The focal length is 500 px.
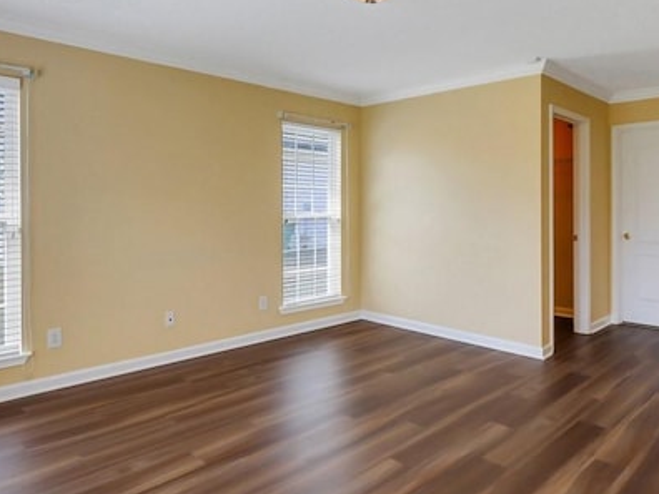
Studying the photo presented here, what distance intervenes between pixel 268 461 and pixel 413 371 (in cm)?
163

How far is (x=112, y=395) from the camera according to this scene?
11.7ft

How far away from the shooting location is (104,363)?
388 centimetres

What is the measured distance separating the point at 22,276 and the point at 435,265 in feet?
11.3

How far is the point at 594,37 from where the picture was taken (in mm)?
3379

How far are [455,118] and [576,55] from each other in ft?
3.97

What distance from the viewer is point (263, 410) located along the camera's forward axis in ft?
10.7

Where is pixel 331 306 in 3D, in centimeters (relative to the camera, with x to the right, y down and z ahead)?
(4, 63, 547)

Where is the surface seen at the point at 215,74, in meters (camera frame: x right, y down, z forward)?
(-0.98, -1.51, 4.30)

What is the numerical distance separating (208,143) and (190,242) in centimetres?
85

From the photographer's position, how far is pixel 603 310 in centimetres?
519

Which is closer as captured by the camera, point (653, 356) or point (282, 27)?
point (282, 27)

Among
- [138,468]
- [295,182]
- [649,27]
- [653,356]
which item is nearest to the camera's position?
[138,468]

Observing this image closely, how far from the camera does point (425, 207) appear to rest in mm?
5045

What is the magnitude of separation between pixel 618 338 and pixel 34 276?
4954mm

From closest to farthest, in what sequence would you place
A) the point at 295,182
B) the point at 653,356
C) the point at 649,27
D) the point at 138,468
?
the point at 138,468 < the point at 649,27 < the point at 653,356 < the point at 295,182

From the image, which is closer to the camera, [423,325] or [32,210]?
[32,210]

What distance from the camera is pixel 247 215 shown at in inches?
183

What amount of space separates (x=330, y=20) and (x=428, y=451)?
266 cm

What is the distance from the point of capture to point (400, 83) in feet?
16.0

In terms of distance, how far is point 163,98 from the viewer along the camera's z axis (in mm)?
4027

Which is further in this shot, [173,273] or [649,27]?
[173,273]

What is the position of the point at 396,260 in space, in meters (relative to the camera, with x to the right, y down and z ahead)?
(0.73, 0.13, 5.35)
